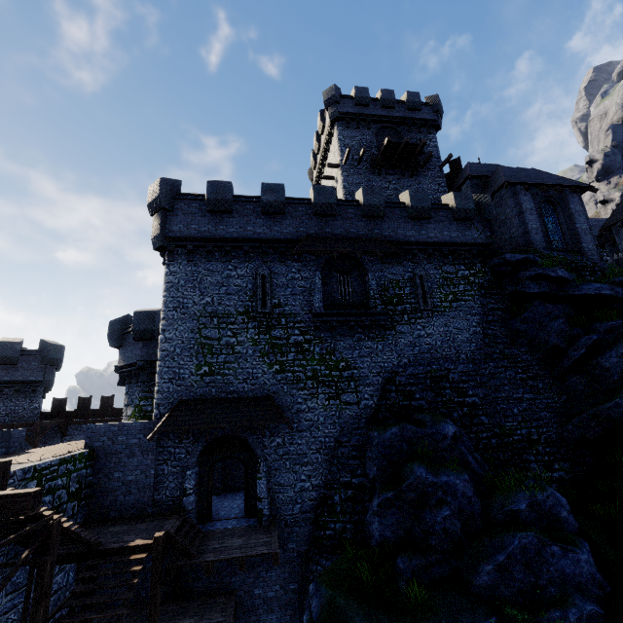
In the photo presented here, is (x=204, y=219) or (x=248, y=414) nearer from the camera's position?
(x=248, y=414)

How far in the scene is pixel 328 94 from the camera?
1121 inches

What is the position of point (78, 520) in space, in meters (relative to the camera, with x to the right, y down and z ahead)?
(-9.30, 8.33, 12.43)

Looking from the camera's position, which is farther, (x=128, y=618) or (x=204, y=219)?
(x=204, y=219)

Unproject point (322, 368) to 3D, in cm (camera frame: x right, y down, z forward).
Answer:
(59, 299, 1636)

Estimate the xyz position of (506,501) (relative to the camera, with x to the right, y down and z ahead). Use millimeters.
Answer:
(7543, 7355, 12039)

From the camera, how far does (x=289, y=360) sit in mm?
16234

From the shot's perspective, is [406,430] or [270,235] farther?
[270,235]

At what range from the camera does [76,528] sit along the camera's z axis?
9289mm

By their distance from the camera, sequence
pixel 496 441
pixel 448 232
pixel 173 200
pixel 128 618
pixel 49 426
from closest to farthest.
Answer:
pixel 128 618, pixel 496 441, pixel 173 200, pixel 448 232, pixel 49 426

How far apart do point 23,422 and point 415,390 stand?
28.1m

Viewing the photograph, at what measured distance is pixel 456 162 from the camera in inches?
1182

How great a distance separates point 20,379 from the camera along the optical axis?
82.5 ft

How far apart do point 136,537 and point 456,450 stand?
13.1 m

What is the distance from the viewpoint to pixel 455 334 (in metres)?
18.0

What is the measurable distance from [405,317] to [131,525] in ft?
52.1

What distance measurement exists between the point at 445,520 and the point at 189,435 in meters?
11.2

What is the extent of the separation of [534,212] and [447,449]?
56.9 ft

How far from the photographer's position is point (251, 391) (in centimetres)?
1553

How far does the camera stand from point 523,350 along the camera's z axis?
17.8 metres

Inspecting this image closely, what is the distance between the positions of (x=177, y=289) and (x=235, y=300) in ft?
9.92

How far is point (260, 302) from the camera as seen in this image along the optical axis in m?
16.7

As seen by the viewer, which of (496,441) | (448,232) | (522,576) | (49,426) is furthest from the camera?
(49,426)
